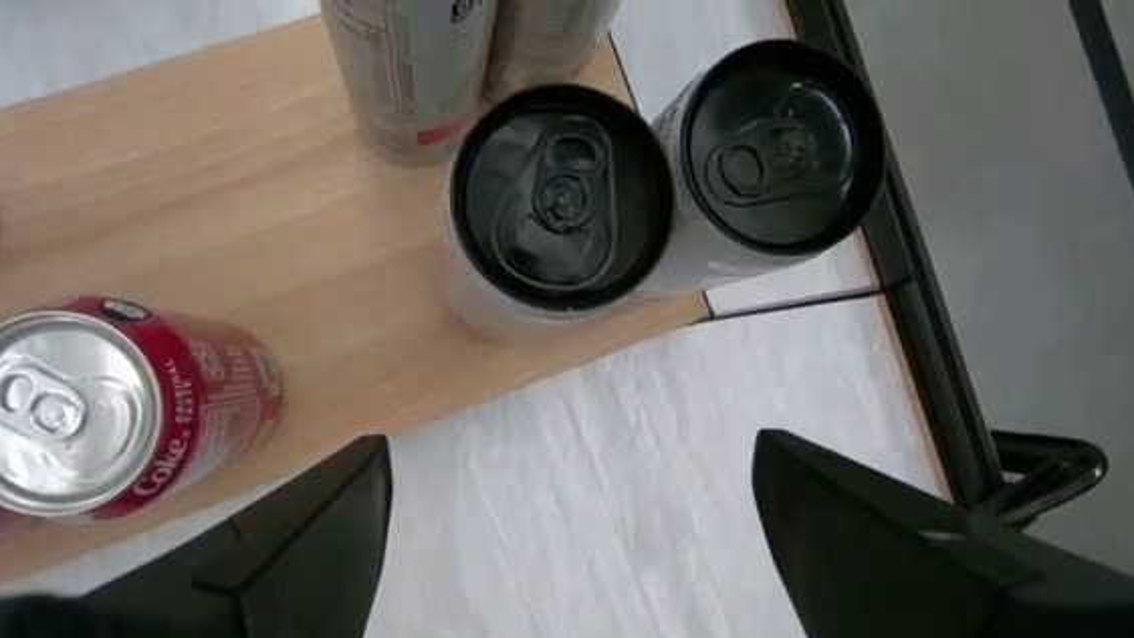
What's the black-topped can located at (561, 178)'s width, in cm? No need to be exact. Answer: 5 cm.
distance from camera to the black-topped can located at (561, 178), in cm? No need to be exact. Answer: 15 cm.
